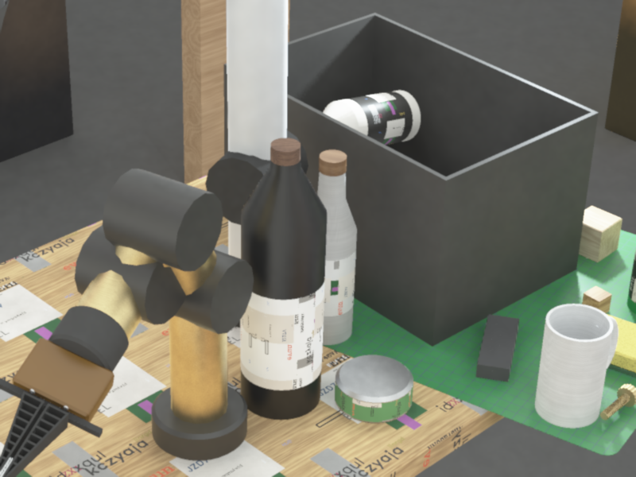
### From where this photo was taken, how far away is the bottle located at 283,288? Measure in metres. Roughly is fine. Answer in a sentence.
The camera is separated from the bottle located at 283,288 by 1.6 m.

### I need the actual distance from the cube located at 597,299 to the point at 341,59, not the on-screen one. Measure in metres. Roughly is fine. Answer in a sentence.
Going straight from the cube located at 597,299 to the point at 341,59 covers 0.5 m.

### Please tell me the depth of the point at 428,169 as seen from the camera. Measure in metres. Roughly is fine. Answer in a sentence.
From the viewpoint of this photo, the point at 428,169 is 1.7 m away.

### Of the point at 349,60 and the can located at 374,389, which sits deeper in the scene? Answer in a sentence.
As for the point at 349,60 and the can located at 374,389, the farther away is the point at 349,60.

### between the point at 598,202 and the cube located at 597,299 which is further from camera
Answer in a sentence.
Ranking the point at 598,202 and the cube located at 597,299 by depth, the farther comes out as the point at 598,202.

